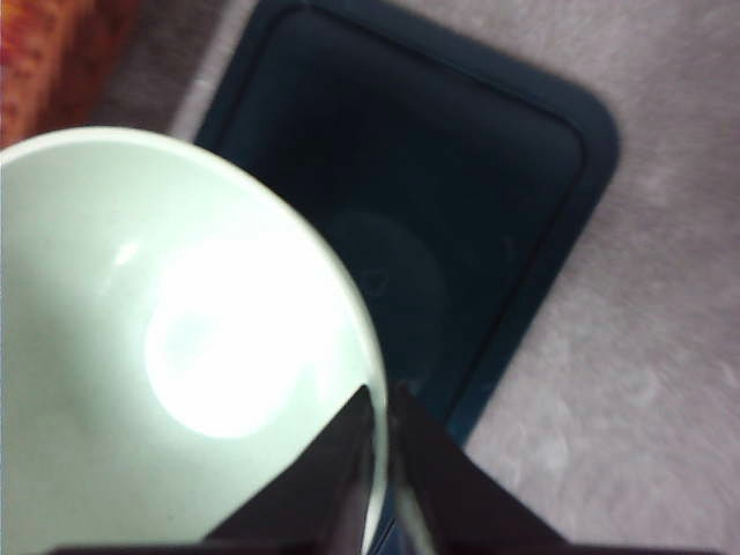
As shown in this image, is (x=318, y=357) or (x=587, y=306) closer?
(x=318, y=357)

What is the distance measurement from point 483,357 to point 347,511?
0.133 m

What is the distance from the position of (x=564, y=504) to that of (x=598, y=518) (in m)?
0.013

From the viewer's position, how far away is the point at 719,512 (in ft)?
0.644

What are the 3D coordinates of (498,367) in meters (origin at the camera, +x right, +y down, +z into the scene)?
(0.046, 0.035, 0.204)

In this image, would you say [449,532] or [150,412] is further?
[150,412]

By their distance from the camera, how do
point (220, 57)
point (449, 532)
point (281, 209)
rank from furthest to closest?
point (220, 57) → point (281, 209) → point (449, 532)

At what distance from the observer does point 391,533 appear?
0.212m

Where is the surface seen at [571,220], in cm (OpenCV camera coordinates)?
(7.2, -2.1, 19.7)

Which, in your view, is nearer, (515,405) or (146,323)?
(146,323)

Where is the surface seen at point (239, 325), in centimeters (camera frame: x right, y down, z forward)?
(-4.4, 1.6, 16.6)

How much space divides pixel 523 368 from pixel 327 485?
0.142m

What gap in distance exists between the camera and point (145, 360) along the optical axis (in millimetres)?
172

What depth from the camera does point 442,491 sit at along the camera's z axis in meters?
0.078

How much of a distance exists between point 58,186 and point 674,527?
0.236 metres

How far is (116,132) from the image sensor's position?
0.117 m

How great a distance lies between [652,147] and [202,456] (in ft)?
0.630

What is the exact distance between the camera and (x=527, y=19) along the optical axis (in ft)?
0.662

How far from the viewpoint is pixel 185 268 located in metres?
0.163

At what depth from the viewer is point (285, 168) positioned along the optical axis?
0.217 m

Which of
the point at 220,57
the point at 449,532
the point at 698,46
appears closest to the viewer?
the point at 449,532

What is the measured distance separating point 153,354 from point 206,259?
0.039 meters

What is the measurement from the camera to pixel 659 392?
0.651 ft
